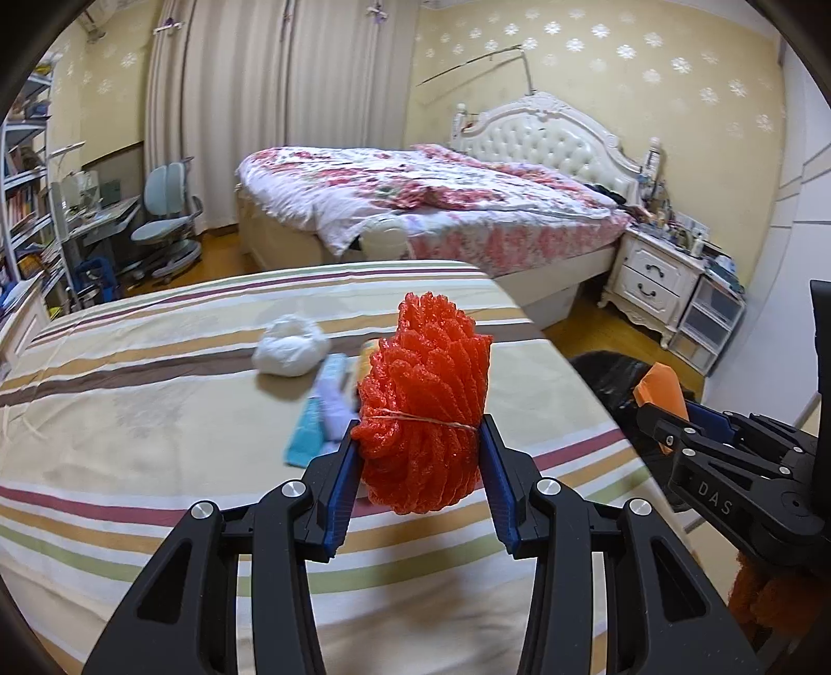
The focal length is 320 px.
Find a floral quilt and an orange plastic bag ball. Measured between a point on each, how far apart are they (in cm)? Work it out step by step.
Floral quilt: at (492, 216), depth ≈ 80.2 cm
Orange plastic bag ball: at (428, 371), depth ≈ 10.2 cm
Offset across the image ≈ 41.7 cm
Depth offset = 80.2 - 10.2 = 70.0 cm
Distance = √(offset across the image² + depth offset²) = √(41.7² + 70.0²) = 81.5 cm
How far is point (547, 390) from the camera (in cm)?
25.0
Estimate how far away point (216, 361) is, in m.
0.24
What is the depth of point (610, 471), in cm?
18.8
